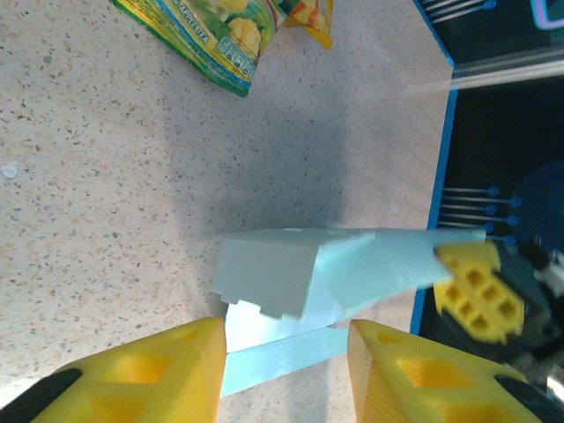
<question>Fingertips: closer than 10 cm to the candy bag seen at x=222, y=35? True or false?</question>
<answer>false</answer>
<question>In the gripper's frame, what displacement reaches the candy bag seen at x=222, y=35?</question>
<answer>5.1 cm left, 7.4 cm up, 22.3 cm forward</answer>
